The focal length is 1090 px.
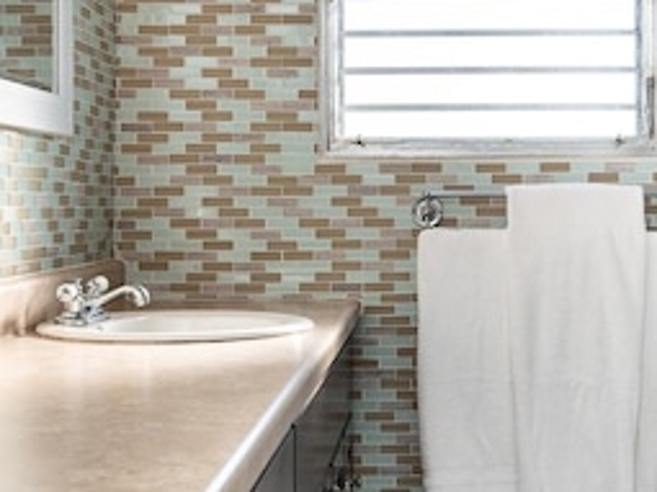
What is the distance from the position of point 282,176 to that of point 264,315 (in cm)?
51

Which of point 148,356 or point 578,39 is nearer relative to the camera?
point 148,356

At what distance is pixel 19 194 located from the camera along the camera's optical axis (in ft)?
7.16

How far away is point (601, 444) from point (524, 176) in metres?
0.67

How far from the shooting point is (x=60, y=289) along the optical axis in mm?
2162

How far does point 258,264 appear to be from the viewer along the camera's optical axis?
2741 mm

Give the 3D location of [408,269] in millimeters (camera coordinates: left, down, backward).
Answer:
(-199, 56, -2697)

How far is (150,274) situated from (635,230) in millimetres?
1189

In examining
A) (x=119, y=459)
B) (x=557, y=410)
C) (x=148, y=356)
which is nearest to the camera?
(x=119, y=459)

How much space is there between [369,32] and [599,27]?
0.58 meters

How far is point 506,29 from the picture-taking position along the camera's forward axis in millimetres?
2721

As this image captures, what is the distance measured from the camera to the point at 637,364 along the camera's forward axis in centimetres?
250

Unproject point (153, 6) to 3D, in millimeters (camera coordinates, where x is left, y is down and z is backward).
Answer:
(431, -598, -2757)

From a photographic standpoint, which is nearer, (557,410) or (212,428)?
(212,428)

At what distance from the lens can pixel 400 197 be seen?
2693 millimetres

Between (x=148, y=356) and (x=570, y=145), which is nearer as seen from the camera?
(x=148, y=356)

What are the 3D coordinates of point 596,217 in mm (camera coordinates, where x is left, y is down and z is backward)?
(-620, -65, -2481)

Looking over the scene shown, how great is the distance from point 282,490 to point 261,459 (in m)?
0.30

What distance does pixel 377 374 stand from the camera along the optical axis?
8.97ft

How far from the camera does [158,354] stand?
178cm

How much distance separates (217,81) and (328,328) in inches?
35.5

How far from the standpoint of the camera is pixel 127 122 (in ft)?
9.12

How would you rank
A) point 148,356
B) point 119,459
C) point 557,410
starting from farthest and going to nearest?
1. point 557,410
2. point 148,356
3. point 119,459
